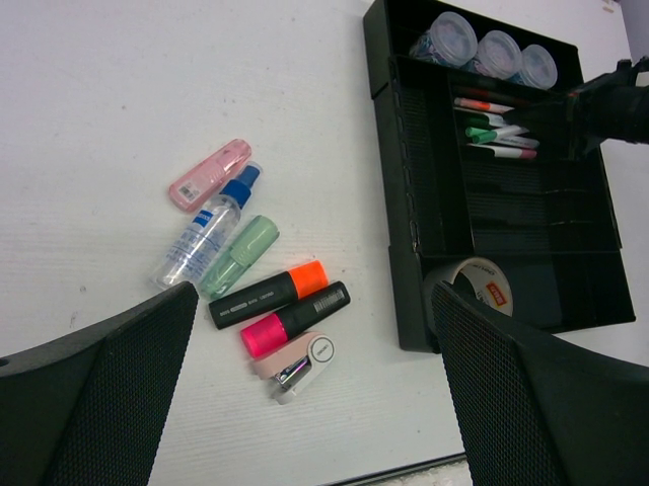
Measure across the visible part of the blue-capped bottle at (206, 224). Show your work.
True size ≈ 3.0 cm
Opposite edges: (194, 216), (226, 238)
Apparent size = √((226 - 194)² + (238 - 216)²) = 39 px
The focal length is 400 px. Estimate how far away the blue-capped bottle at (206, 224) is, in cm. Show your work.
Depth = focal length × true size / apparent size = 400 × 3.0 / 39 = 30.8 cm
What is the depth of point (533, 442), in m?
0.076
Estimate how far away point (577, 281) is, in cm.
51.2
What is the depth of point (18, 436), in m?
0.068
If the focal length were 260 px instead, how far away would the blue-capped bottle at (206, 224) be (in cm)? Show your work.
Depth = focal length × true size / apparent size = 260 × 3.0 / 39 = 20.0 cm
